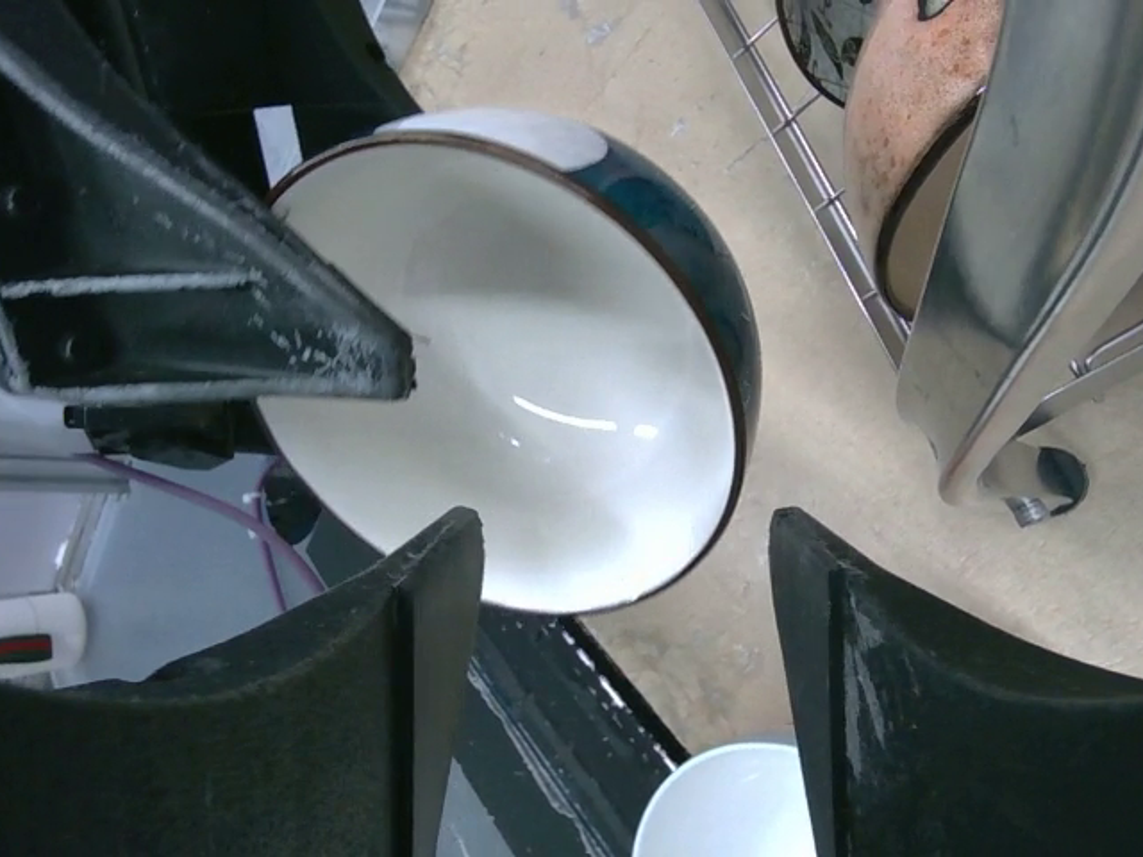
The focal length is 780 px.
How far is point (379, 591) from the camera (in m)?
0.099
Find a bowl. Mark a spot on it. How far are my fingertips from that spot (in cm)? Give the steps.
Where the fingertips would meet: pixel (626, 521), depth ~ 15.0 cm
Bowl: pixel (522, 240), depth ~ 16.2 cm
Forward = object depth - fingertip depth = 16.2 - 15.0 = 1.2 cm
Right of the fingertips ~ -2.2 cm
Down from the fingertips ~ -5.7 cm
Distance = sqrt(forward**2 + right**2 + down**2) = sqrt(1.2**2 + (-2.2)**2 + (-5.7)**2) = 6.2 cm
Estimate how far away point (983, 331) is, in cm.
9.3
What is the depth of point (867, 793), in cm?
8.9
